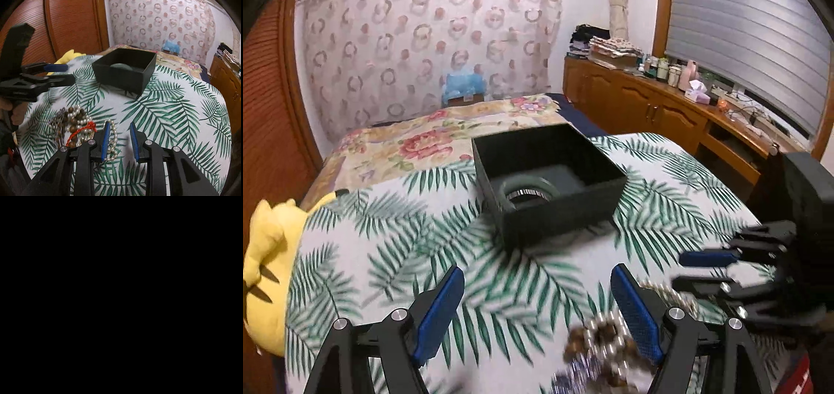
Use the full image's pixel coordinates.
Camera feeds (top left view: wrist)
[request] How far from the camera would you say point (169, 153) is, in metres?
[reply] It's 0.066m away.
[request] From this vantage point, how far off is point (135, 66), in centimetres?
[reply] It's about 27.7cm away.
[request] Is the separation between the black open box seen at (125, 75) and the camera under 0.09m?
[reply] no
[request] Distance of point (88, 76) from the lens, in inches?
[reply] That's 10.6in.
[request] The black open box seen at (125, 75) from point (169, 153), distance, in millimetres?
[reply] Looks like 153mm.
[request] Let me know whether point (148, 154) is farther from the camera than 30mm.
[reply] yes
